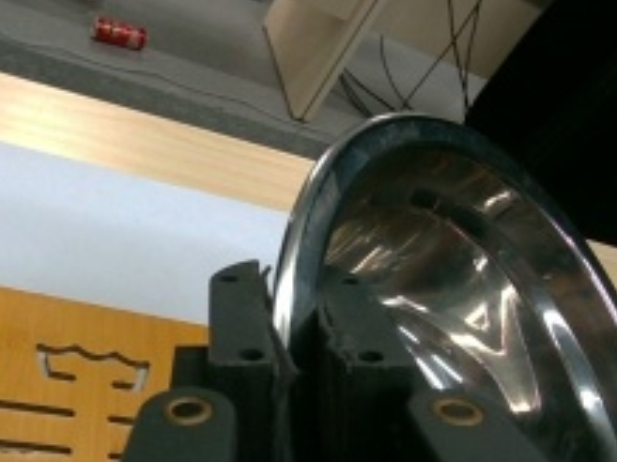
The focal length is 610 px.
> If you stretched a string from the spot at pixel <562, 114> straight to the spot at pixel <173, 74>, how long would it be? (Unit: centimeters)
101.6
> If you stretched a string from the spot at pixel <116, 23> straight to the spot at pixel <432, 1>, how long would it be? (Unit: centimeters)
84.7
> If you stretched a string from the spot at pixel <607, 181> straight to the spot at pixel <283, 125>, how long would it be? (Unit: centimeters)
85.3
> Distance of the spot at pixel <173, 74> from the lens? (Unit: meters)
1.728
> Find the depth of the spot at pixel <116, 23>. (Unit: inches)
65.7
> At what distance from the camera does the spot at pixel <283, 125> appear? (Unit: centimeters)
183.4
